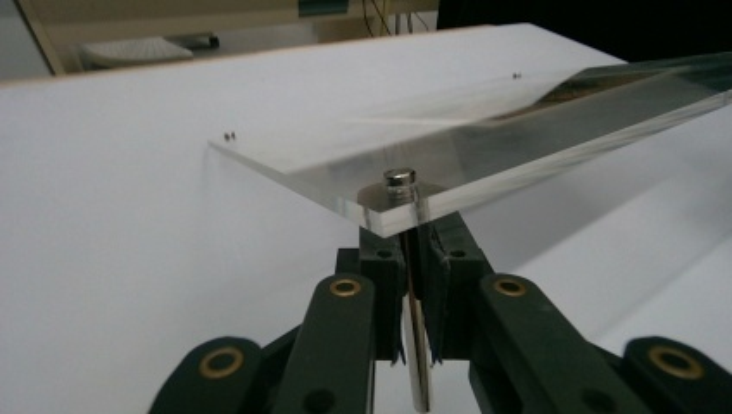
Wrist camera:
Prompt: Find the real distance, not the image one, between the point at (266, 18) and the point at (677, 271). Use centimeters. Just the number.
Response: 140.5

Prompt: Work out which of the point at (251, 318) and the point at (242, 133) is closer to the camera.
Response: point at (251, 318)

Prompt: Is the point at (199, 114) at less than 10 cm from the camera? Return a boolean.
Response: False

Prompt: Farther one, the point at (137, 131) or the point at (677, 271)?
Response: point at (137, 131)

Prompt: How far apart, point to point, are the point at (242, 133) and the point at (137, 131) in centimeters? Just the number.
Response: 7.8

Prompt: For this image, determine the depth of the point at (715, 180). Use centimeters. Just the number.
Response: 29.4

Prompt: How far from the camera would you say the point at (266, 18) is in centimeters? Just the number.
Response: 131.2

